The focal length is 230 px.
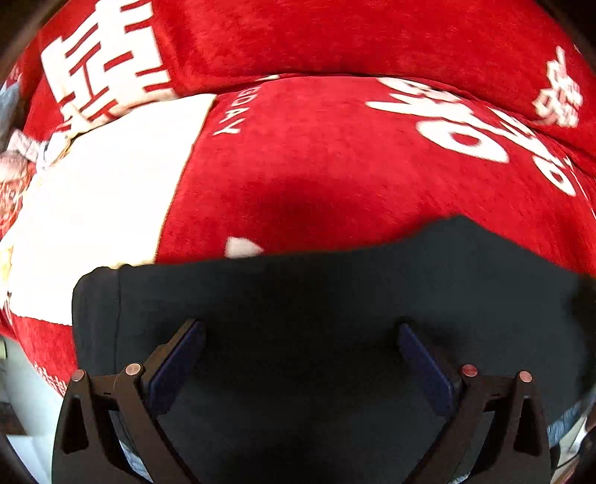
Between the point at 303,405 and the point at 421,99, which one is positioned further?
the point at 421,99

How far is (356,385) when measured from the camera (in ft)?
0.301

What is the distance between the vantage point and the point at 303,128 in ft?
0.644

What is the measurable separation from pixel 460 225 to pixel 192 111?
12.81 inches

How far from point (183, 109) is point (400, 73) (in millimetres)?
315

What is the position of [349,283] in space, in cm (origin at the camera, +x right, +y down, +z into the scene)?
(2.4, 1.5, 10.9)

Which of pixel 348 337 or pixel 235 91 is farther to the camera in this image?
pixel 235 91

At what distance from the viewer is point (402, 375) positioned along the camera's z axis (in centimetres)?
9.0

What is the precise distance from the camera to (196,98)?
25.4 cm

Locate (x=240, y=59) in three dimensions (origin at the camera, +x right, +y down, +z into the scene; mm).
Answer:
(-83, -271, 229)

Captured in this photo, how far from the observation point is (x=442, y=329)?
0.094 metres

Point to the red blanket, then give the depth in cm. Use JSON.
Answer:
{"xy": [317, 156], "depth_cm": 17.5}

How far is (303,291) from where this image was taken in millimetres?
111

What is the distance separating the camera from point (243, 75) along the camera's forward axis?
10.06 inches

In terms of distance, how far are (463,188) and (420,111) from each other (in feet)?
0.402

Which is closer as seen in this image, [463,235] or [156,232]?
[463,235]

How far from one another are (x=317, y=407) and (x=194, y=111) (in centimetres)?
33.8

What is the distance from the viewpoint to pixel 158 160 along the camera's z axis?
0.208m
